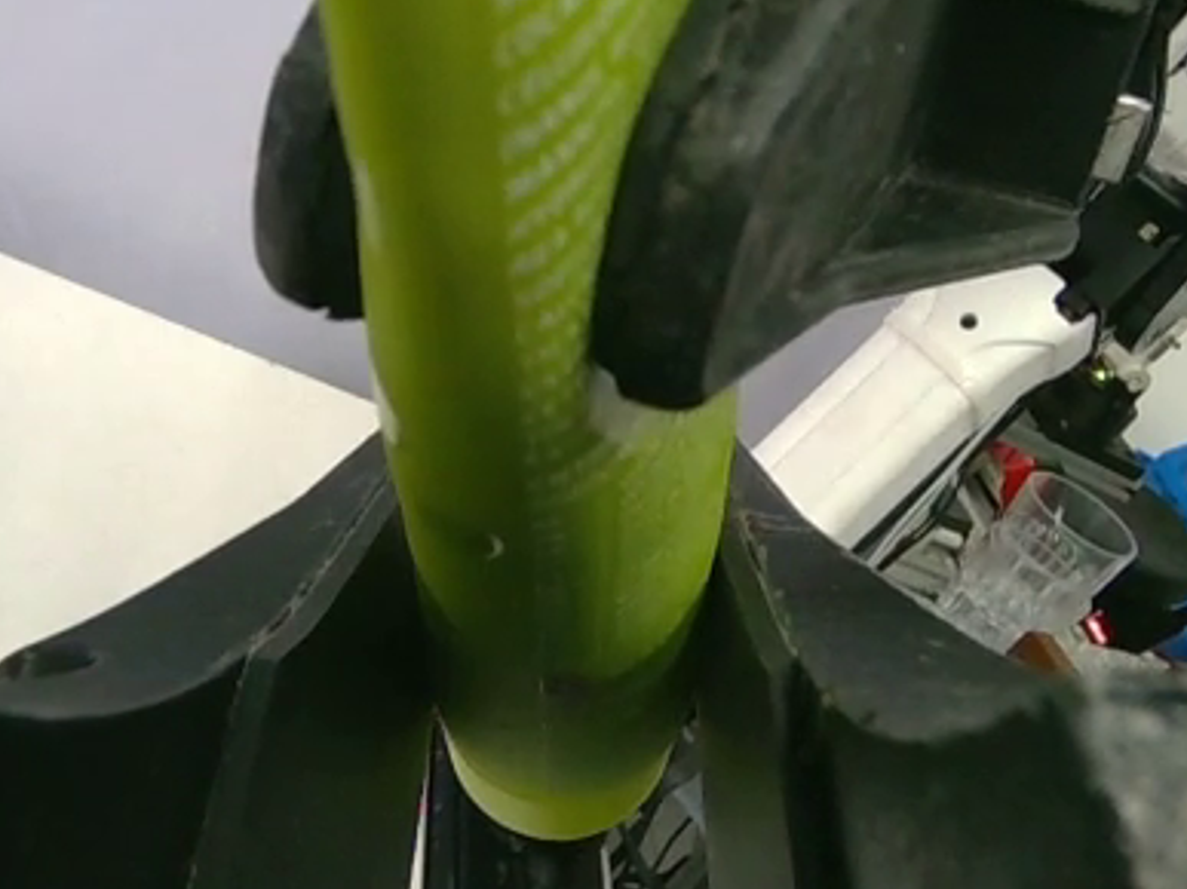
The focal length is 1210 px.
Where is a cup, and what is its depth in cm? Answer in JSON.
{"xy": [1059, 547], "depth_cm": 84.8}
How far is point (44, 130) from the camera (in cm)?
66.7
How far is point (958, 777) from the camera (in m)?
0.037
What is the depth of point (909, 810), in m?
0.043
